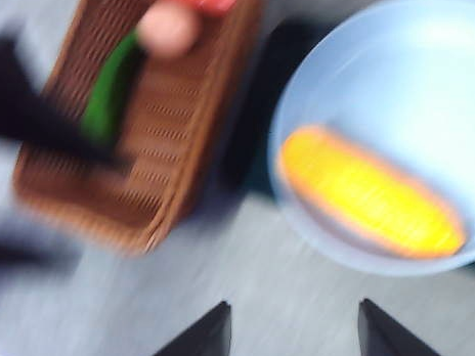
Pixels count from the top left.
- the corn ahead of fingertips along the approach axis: 7.0 inches.
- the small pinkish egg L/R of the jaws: Left.
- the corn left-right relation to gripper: Right.
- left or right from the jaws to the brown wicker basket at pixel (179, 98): Left.
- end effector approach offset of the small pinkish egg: 12.9 inches.
